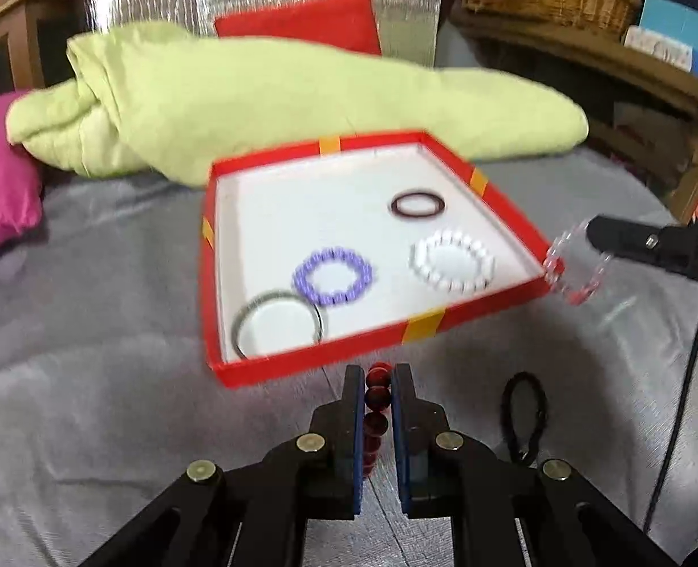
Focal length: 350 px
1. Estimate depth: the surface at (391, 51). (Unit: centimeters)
83.9 centimeters
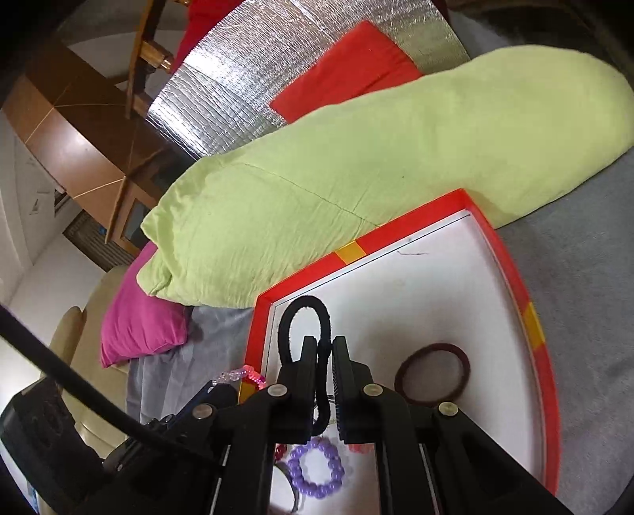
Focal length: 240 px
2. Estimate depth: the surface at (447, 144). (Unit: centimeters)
15.6 centimeters
